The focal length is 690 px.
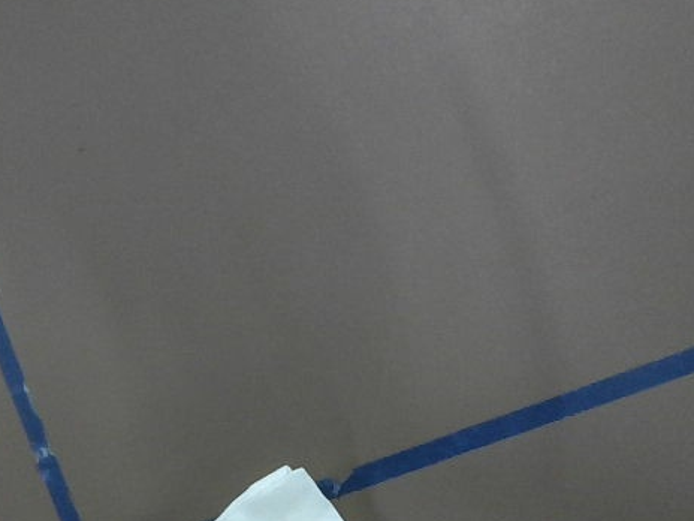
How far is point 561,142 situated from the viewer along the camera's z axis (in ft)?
0.958

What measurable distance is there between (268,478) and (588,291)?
16.1 cm

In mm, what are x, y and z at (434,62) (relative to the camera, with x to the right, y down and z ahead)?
(38, -85, 300)

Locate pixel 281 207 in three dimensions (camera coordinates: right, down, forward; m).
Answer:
(-0.029, -0.024, 0.311)

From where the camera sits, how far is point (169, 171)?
0.319 m

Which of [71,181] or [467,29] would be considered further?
[71,181]

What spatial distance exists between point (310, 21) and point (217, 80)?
0.162ft

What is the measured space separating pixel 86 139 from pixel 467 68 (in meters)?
0.178

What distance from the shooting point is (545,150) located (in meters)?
0.293

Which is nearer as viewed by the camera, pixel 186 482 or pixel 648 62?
pixel 648 62

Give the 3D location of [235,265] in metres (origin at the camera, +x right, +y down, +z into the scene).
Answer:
(-0.051, 0.002, 0.314)

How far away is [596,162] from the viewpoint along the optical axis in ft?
0.950

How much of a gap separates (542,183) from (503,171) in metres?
0.017

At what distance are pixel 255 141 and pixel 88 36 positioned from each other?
96mm

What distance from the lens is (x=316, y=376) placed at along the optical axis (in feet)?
1.008

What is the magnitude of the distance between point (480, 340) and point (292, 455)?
9.8cm

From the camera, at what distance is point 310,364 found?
0.308 meters

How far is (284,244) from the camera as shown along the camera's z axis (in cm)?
31.0

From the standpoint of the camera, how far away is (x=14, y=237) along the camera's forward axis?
33.1 cm

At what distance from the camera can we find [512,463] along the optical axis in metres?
0.293

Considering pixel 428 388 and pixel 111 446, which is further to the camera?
pixel 111 446
